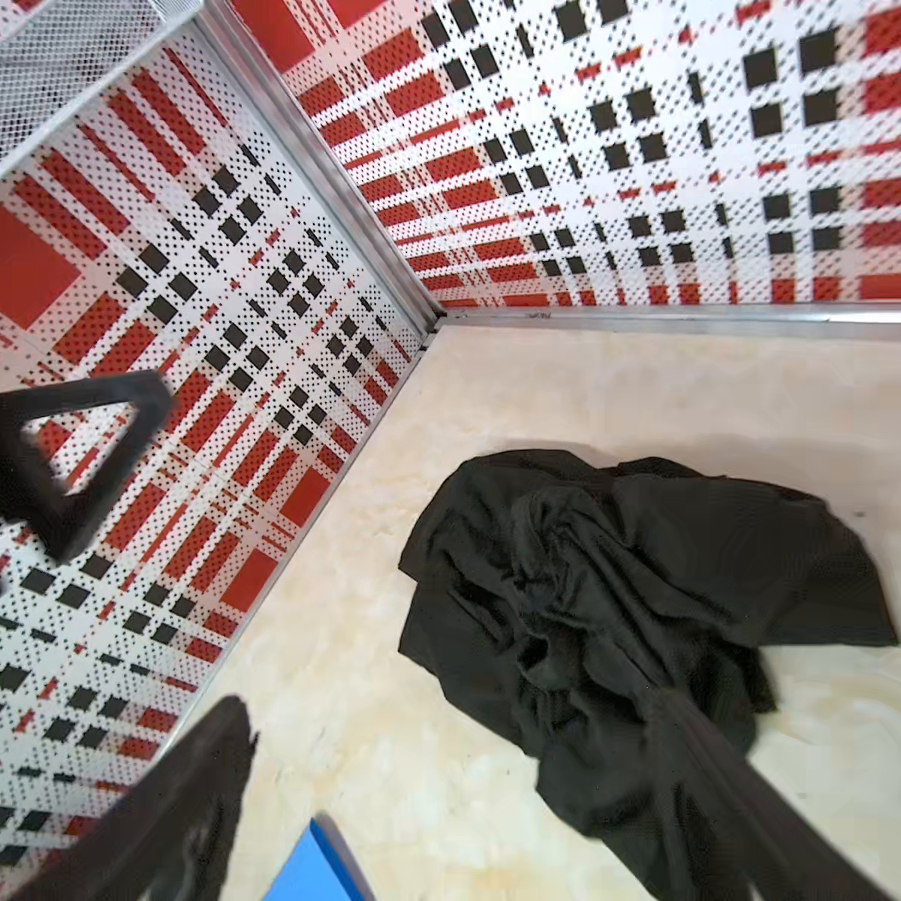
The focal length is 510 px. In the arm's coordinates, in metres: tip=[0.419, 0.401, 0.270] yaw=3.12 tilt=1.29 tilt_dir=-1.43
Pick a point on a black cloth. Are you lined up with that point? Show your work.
Black cloth: pixel (608, 589)
Where the gripper would land, going straight down: (696, 880)
Offset right in the picture ≈ 0.005 m, after correcting for the viewing angle (in raw pixels, the point is left of the landing spot)
Offset up in the picture ≈ 0.105 m
Picture right, in the arm's axes = (cos(yaw), sin(yaw)) = (cos(3.12), sin(3.12)) = (-1.000, 0.022)
Picture up, in the arm's axes = (-sin(yaw), cos(yaw)) = (-0.022, -1.000)
Move = offset right × picture right + offset up × picture up = 0.005 × (-1.000, 0.022) + 0.105 × (-0.022, -1.000) = (-0.007, -0.105) m
New position = tip + move = (0.419, 0.401) + (-0.007, -0.105) = (0.412, 0.296) m
Length of the move = √((-0.007)² + (-0.105)²) = 0.105 m
Lined up (within 0.02 m)? 0.105 ≥ 0.02, so no
